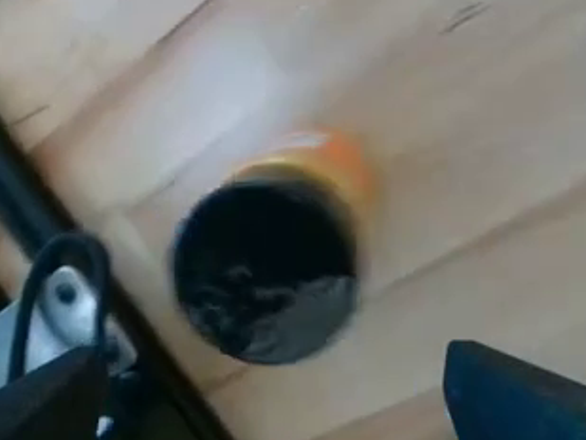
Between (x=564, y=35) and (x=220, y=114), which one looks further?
(x=220, y=114)

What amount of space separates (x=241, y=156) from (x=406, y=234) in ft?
0.232

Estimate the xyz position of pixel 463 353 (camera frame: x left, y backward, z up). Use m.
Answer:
(-0.027, -0.102, -0.022)

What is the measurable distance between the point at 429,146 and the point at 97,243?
13.4cm

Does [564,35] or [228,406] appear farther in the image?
[228,406]

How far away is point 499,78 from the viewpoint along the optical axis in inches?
8.89

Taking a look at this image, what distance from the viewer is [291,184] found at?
0.470 ft

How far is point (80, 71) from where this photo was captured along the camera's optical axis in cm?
24.7

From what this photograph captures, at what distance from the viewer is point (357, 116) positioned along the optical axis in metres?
0.236

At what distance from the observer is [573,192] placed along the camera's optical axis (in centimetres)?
23.2

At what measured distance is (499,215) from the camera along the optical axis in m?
0.238

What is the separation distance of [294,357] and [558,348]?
0.144 metres

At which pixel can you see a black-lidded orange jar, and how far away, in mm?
[266, 266], 143 mm

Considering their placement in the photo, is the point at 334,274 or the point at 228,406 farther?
the point at 228,406

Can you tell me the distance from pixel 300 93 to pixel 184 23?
52mm

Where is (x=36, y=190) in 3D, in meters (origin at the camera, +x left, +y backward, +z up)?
(0.110, -0.253, 0.013)

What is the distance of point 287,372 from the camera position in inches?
10.50

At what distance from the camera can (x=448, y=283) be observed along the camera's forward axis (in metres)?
0.247
